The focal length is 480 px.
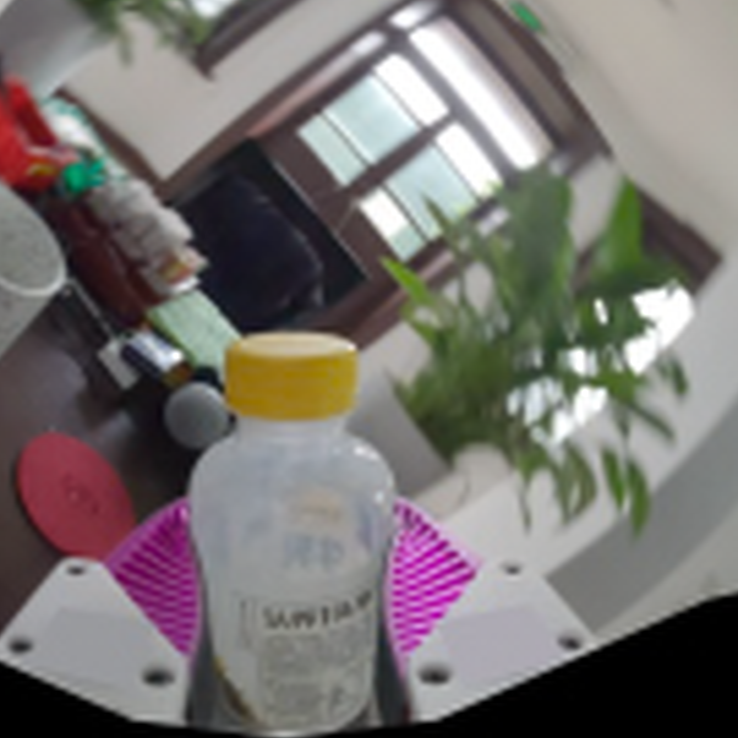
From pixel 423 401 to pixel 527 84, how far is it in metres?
3.56

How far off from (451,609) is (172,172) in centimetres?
343.4

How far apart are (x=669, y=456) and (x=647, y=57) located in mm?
2703

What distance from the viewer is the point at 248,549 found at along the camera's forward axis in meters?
0.10

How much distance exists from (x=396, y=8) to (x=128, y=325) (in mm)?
3328

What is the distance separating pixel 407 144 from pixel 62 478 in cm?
349.6

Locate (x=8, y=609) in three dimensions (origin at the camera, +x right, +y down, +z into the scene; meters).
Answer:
(-0.161, 0.125, 0.156)

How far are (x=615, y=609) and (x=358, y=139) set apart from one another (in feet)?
10.81

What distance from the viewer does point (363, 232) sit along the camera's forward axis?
3452mm

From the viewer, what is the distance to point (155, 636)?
7.5cm

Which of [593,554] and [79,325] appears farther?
[593,554]

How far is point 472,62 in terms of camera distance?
3109mm

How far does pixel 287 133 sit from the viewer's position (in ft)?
10.43

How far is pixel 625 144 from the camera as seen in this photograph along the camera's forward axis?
3012mm

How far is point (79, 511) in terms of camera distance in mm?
241

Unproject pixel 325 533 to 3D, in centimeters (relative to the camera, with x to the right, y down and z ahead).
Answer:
(-0.9, 3.8, 10.6)

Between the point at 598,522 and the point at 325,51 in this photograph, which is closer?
the point at 598,522

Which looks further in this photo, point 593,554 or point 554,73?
point 554,73

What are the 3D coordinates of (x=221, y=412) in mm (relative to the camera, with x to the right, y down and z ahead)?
(-119, 38, 379)

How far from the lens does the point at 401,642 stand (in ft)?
0.27

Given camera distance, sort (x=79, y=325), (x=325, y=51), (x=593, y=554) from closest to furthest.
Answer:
(x=79, y=325)
(x=593, y=554)
(x=325, y=51)

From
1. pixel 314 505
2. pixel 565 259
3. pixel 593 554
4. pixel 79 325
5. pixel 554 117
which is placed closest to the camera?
pixel 314 505

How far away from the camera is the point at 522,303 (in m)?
0.54
